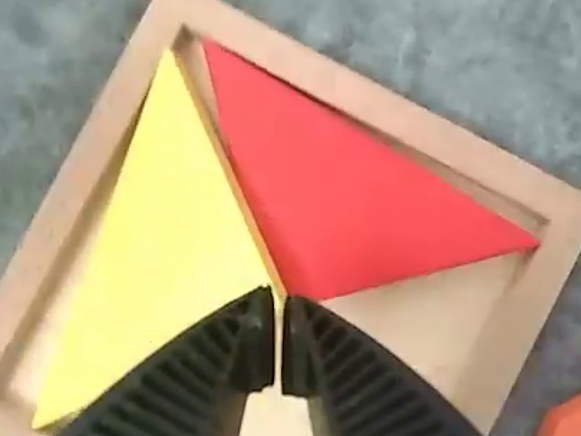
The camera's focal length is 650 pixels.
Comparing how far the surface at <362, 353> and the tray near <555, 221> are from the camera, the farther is the tray near <555, 221>.
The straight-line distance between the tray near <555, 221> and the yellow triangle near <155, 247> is 4.0 inches.
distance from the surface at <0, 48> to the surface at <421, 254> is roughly 4.8 inches
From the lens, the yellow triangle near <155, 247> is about 6.4 inches away.
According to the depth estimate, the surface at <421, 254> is 6.4 inches from the camera.
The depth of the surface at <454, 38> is 6.8 inches.
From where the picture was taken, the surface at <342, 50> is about 6.8 inches away.
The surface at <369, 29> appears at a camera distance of 6.8 inches.
